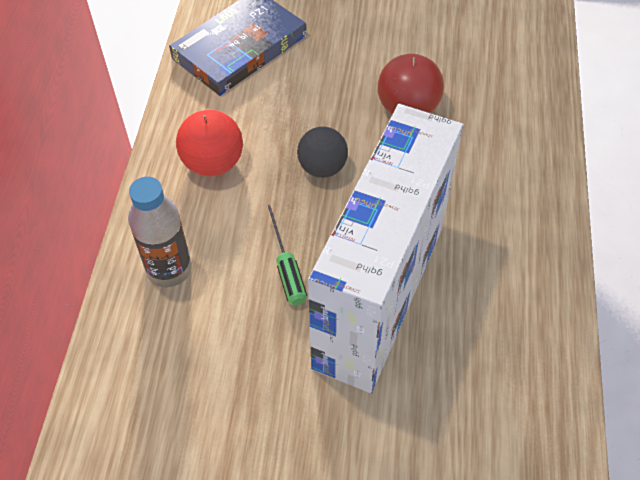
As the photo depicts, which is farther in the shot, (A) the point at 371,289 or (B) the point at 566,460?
(B) the point at 566,460

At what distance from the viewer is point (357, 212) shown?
695mm

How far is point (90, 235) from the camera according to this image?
1789mm

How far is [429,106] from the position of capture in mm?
941

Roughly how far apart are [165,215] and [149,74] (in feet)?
4.971

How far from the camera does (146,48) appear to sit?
225.1 centimetres

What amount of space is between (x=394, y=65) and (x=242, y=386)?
0.402 meters

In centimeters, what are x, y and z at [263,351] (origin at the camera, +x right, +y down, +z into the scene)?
(-5.6, 11.0, 81.3)

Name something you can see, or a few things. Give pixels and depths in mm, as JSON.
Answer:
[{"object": "ball", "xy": [322, 152], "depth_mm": 889}]

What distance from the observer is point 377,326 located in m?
0.675

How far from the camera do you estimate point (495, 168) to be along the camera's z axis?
939 millimetres

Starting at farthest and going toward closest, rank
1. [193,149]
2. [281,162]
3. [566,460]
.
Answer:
[281,162] → [193,149] → [566,460]

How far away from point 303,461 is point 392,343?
0.144 metres

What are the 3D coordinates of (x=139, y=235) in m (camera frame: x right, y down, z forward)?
(-0.170, -0.004, 0.780)

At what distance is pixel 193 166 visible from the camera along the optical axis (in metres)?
0.899

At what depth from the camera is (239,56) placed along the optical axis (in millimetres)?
1008

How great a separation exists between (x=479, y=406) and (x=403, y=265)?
0.184m

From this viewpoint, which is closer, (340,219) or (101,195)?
(340,219)
